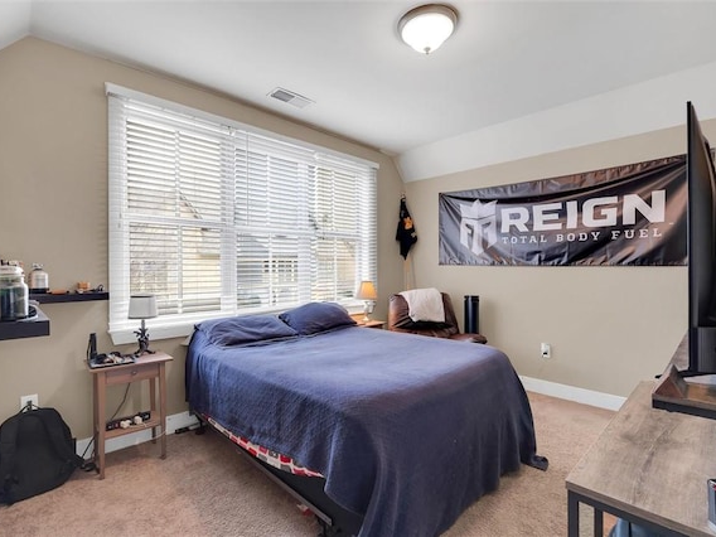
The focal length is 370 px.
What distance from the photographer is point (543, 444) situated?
2689 mm

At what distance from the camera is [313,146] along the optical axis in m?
3.86

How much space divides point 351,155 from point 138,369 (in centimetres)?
305

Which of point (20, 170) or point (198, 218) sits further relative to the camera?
point (198, 218)

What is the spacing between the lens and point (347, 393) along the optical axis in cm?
171

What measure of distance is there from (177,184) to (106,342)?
129 centimetres

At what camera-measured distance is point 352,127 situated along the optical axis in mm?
3904

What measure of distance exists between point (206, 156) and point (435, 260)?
2.86 meters

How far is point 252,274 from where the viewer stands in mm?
3433

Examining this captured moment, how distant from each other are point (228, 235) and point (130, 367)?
1.33 m

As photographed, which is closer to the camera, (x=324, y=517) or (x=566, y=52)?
(x=324, y=517)

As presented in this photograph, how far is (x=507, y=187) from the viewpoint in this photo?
13.0 feet

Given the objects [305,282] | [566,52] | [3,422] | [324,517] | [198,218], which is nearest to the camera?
[324,517]

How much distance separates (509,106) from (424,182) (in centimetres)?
151

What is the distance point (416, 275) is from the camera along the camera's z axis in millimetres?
4910

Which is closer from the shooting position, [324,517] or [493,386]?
[324,517]

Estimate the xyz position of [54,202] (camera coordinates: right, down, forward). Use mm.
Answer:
(-1985, -433, 2355)

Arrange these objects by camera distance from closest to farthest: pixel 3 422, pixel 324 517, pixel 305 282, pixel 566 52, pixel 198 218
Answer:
pixel 324 517 < pixel 3 422 < pixel 566 52 < pixel 198 218 < pixel 305 282

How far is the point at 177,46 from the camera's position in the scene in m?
2.44

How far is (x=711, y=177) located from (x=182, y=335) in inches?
121

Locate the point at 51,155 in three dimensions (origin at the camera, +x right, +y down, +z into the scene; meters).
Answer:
(-2.00, -0.74, 2.35)

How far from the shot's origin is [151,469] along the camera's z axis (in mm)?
2328

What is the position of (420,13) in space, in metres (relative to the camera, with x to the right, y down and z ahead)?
(0.35, -1.45, 2.12)
